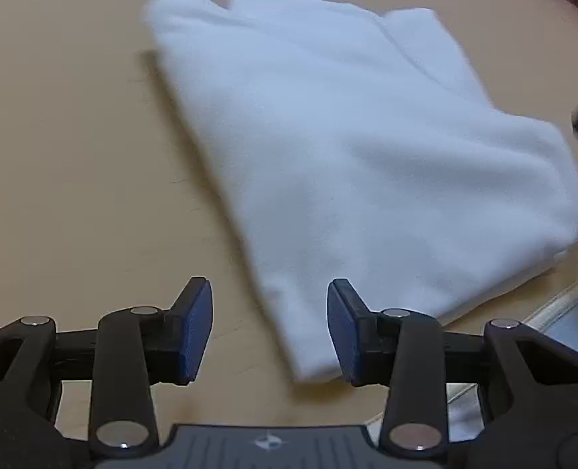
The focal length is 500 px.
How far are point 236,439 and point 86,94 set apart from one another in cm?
27.9

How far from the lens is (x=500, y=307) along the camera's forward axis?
281 millimetres

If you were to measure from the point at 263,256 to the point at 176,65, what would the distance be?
11.9 centimetres

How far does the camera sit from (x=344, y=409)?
0.226 meters

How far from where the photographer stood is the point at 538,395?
7.0 centimetres

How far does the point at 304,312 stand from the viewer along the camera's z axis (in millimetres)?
207

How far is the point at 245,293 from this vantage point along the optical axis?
24.5 centimetres

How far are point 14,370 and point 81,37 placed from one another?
1.022 feet

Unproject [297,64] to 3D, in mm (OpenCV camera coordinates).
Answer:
(5, -91, 259)

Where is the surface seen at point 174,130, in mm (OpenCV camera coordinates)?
(-70, -62, 294)

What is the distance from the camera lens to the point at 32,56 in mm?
295

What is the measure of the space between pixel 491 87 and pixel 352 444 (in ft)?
1.506

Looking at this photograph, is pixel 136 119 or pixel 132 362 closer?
pixel 132 362

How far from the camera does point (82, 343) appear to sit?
0.098 meters

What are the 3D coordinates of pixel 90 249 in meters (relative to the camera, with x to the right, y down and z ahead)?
(-0.098, 0.009, 0.234)

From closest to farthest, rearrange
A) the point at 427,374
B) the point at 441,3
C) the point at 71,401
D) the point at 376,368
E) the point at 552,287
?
the point at 427,374 → the point at 376,368 → the point at 71,401 → the point at 552,287 → the point at 441,3

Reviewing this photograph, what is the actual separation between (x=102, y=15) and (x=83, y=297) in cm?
23.7

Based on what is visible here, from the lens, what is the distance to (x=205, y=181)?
0.917 ft

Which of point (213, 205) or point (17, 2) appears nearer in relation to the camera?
point (213, 205)

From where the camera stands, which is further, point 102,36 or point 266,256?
point 102,36

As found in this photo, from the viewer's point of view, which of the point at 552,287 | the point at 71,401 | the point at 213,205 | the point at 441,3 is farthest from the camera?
the point at 441,3

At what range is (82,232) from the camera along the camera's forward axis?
23.8cm

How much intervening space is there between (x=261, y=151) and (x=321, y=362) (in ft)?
0.325
